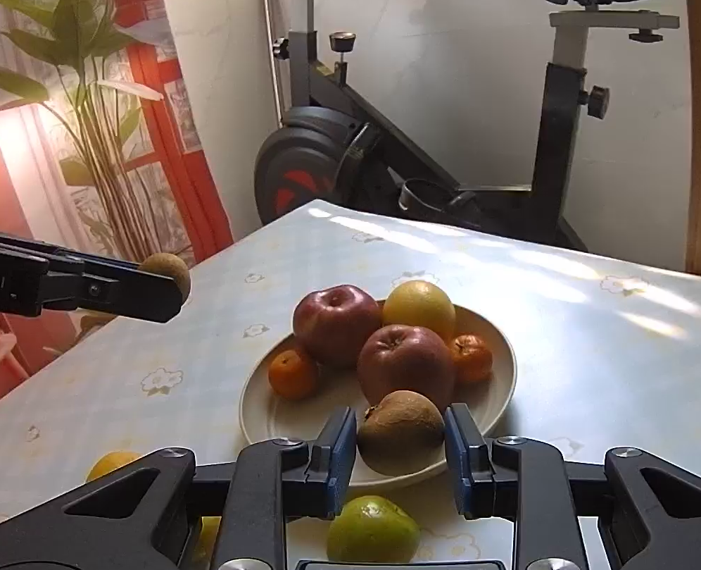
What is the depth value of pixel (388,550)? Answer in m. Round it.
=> I'd estimate 0.23m.
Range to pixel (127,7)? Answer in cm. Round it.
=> About 81cm.
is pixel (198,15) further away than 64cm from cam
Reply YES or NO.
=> YES
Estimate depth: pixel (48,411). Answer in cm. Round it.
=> The depth is 46cm.
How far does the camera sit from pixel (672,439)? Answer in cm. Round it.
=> Approximately 27cm.
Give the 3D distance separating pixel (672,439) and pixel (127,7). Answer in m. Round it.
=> It comes to 1.01m.
